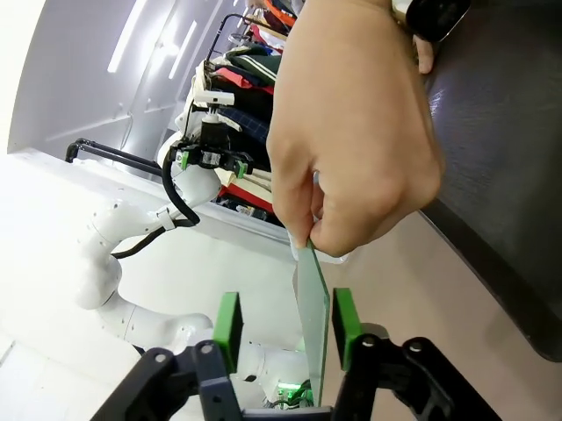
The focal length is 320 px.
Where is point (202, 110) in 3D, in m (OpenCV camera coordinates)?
(-0.153, -0.209, 0.578)

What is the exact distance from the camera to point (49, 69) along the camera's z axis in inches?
62.78

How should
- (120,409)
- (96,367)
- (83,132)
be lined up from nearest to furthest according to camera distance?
(120,409), (96,367), (83,132)

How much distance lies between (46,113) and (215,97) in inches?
83.92

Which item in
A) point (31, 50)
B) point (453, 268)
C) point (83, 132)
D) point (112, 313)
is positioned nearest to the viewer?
point (453, 268)

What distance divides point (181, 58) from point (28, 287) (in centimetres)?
438.4

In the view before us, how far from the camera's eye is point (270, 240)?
6.838 ft

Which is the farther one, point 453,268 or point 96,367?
point 96,367

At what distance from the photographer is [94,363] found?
7.165 ft

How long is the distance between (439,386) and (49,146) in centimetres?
281.9

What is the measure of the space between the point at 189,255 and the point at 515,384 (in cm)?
180.6

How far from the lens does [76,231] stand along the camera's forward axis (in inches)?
68.27

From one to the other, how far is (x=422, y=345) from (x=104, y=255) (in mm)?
764

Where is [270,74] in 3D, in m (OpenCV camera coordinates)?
(-0.054, -0.735, 1.506)

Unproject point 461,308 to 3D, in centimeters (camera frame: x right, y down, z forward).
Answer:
(21.2, 10.6, 32.1)

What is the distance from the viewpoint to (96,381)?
2.292 meters

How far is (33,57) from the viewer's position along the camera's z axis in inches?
52.96

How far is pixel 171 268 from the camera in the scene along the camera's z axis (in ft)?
6.097

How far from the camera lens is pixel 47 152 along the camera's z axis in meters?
2.048

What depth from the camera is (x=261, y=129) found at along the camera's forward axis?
1640 mm

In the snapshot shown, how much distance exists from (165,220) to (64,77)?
2.058 metres

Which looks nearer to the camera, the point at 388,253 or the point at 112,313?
the point at 388,253

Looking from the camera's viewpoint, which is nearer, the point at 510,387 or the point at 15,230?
the point at 510,387
